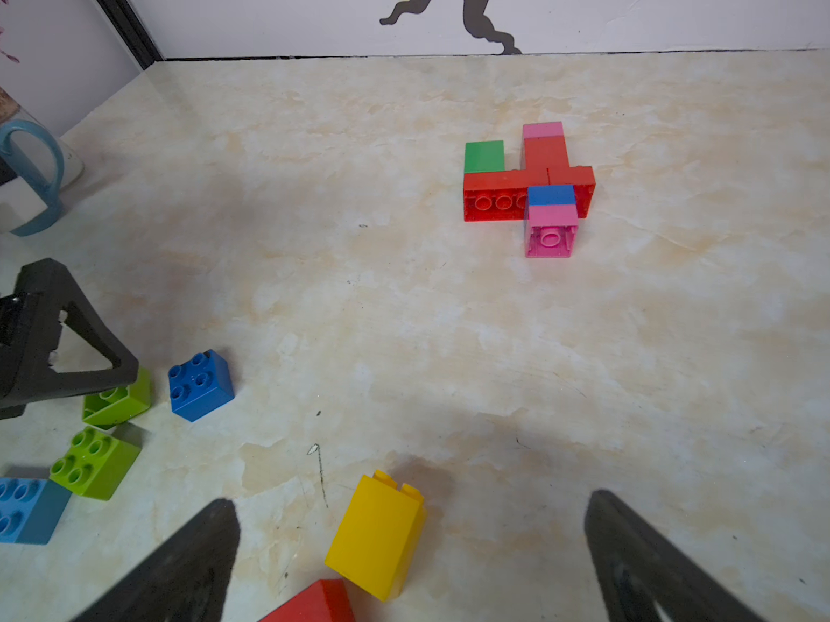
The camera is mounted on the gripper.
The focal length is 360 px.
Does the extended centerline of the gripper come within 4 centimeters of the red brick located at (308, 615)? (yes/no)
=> no
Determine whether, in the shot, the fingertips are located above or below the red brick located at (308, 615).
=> In the shot, the fingertips are above the red brick located at (308, 615).
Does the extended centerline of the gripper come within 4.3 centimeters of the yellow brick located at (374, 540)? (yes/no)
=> no
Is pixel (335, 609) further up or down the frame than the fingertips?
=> In the frame, pixel (335, 609) appears further down.
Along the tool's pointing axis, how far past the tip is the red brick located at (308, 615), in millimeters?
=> The red brick located at (308, 615) is 22 millimeters ahead.
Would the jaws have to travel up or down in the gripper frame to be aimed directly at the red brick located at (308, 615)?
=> In gripper coordinates, pointing straight at the red brick located at (308, 615) requires the gripper to move down.
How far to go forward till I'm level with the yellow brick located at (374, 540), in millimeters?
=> 41 millimeters from the fingertips.
